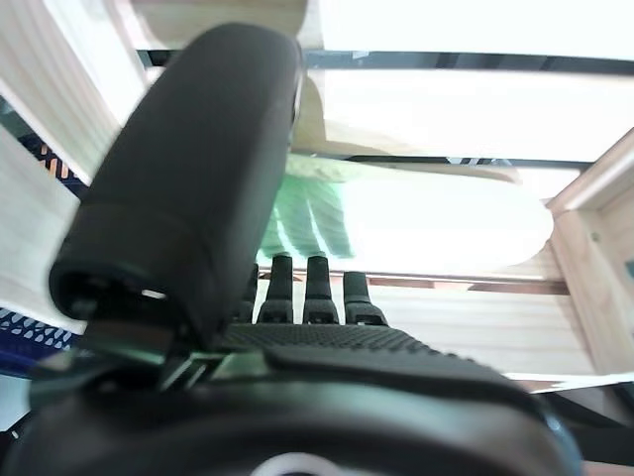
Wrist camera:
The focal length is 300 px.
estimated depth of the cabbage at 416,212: 7.5 inches
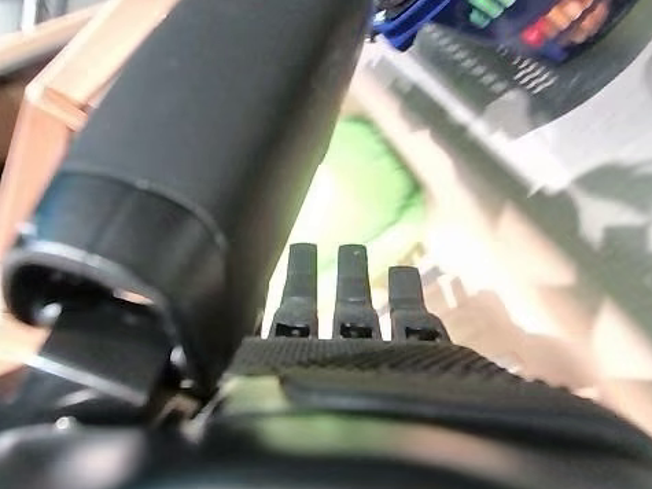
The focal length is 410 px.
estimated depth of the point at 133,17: 23.0 inches
